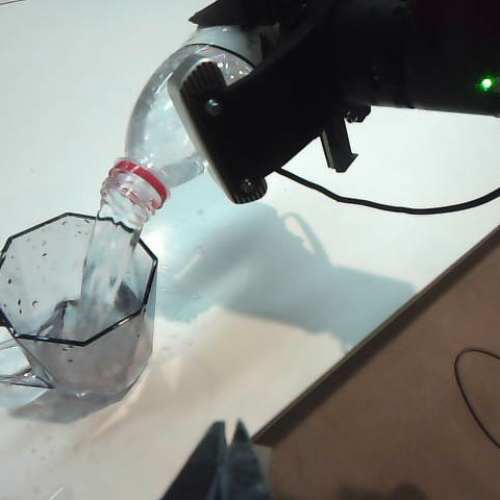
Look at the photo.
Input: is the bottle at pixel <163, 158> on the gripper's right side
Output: no
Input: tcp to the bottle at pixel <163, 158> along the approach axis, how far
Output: 176 millimetres
